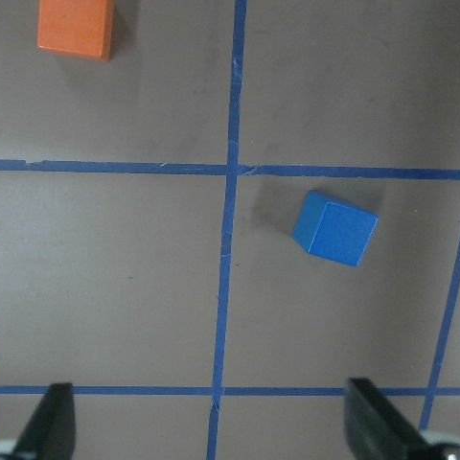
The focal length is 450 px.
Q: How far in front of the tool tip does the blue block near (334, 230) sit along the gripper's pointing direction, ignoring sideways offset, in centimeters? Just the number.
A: 22.6
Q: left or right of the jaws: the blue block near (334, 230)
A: right
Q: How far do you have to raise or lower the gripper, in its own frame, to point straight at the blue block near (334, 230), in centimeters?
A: 3.3 up
